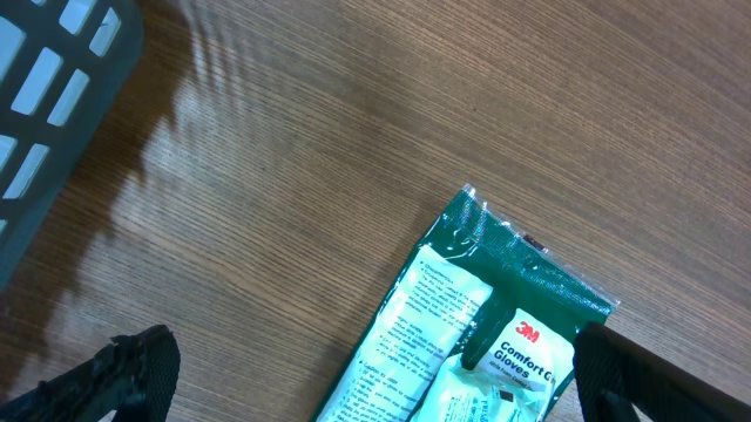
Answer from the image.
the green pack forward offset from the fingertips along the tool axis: 4.6 inches
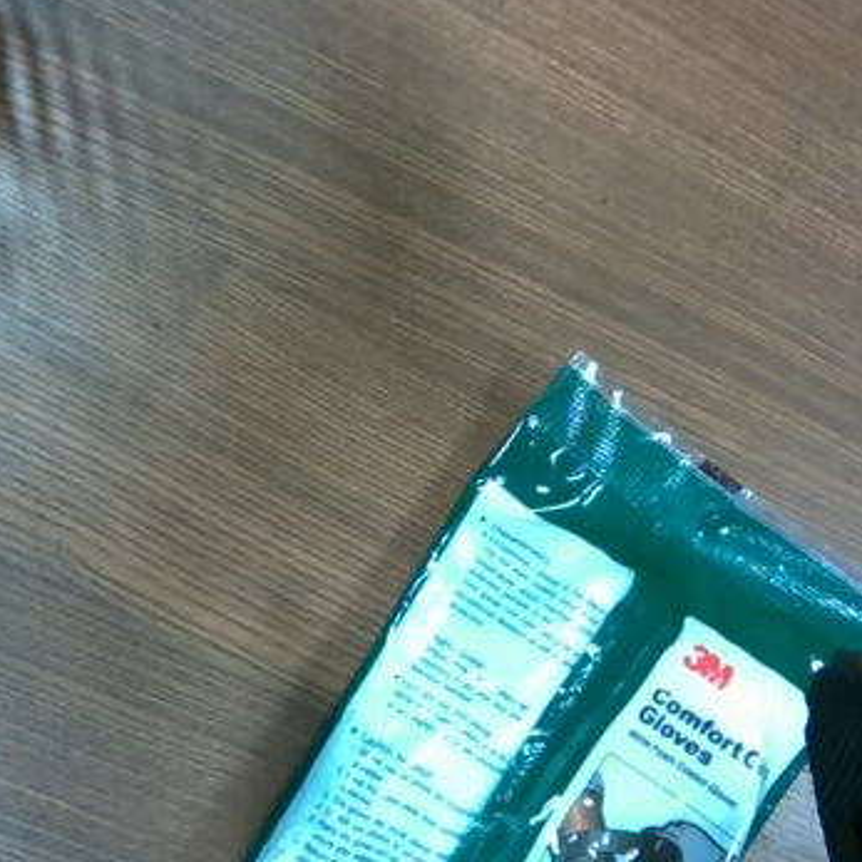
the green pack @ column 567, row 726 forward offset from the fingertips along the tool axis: 3.9 inches
